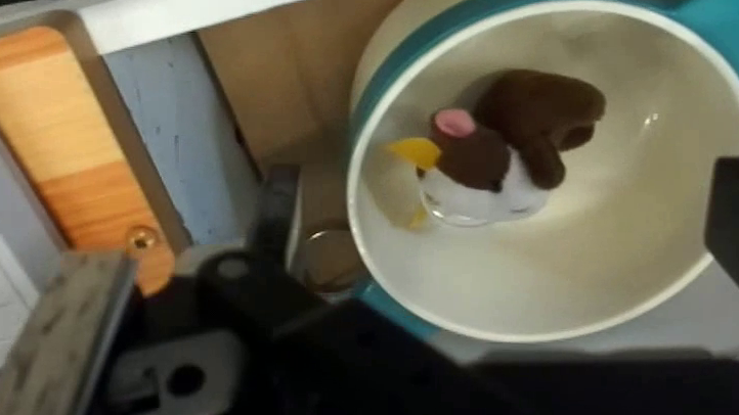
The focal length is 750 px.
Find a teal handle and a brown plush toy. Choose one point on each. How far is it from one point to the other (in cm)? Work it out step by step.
Teal handle: pixel (722, 6), depth ≈ 20.4 cm
Brown plush toy: pixel (490, 165), depth ≈ 24.2 cm
Difference in the image plane ≈ 7.4 cm
Depth difference = 24.2 − 20.4 = 3.8 cm
Distance = √(difference in the image plane² + depth difference²) = √(7.4² + 3.8²) = 8.3 cm
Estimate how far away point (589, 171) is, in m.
0.264
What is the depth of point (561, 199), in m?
0.267
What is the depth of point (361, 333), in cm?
9.1
